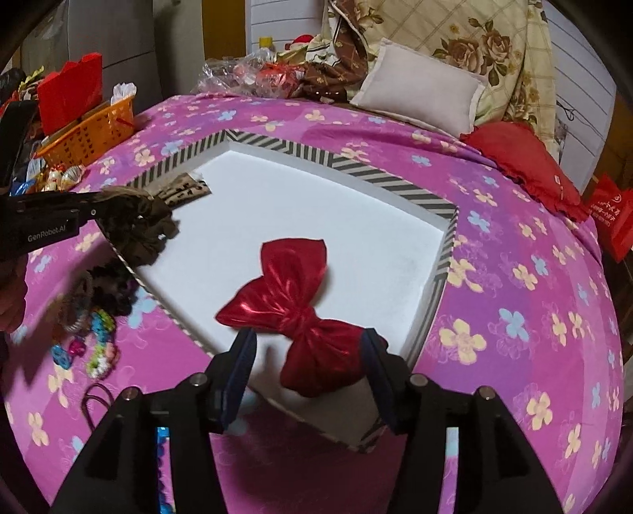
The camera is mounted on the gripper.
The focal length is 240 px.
**Depth to the spot at pixel (245,67), please. Measure in mm. No need to be exact. Reply in plain English.**
The depth is 695 mm.

**Camera distance of the spot at pixel (279,287) in mm? No need to be exact. Reply in plain English.**
Approximately 152 mm.

**Can you tell how far the spot at pixel (474,294) is from the camera in mm? No need to be exact. Reply in plain English.**
Somewhere near 179 mm.

**is the spot at pixel (252,245) behind the spot at pixel (148,133) depth-wise
Return a boolean.**
false

**Distance of the spot at pixel (279,287) relative to the spot at pixel (474,294) in mm? No need to be exact. Reply in plain English.**
Roughly 171 mm in a straight line.

**Is the spot at pixel (178,312) less than 340 mm from the camera? Return a boolean.**
true

**Need depth of the spot at pixel (448,89) from the camera. Measure in mm. No need to be exact. Reply in plain English.**
Close to 513 mm.

